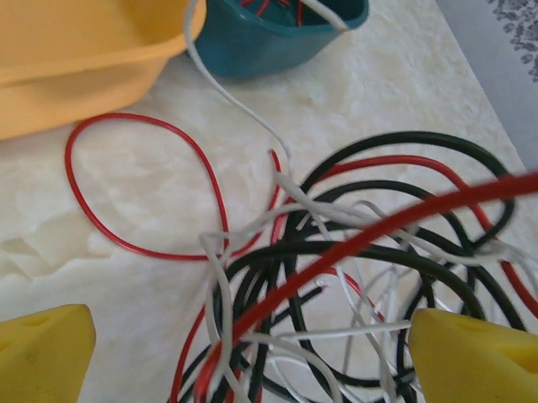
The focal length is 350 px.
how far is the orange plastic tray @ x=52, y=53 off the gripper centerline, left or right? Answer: 4.4in left
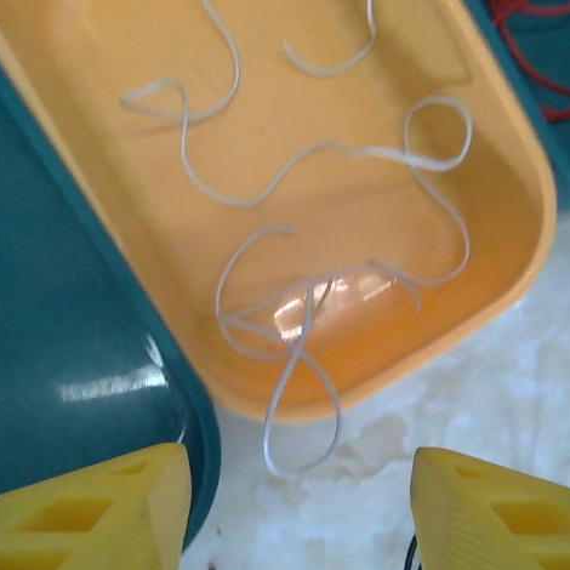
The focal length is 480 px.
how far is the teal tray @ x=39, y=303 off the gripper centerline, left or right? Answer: 4.8in left
